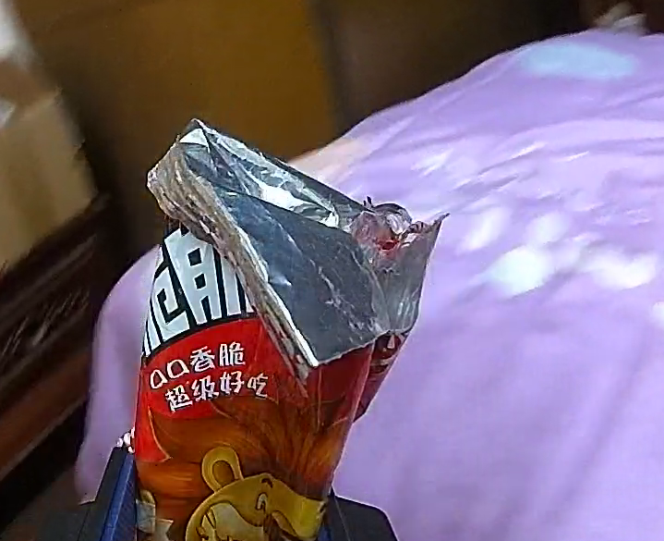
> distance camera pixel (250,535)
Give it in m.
0.086 metres
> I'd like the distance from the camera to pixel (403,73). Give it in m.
0.680 metres
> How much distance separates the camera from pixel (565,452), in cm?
22.0 centimetres
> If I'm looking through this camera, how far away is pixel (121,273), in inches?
33.8 inches
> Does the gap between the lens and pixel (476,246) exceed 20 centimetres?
yes
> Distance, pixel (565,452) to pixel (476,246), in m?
0.155 metres
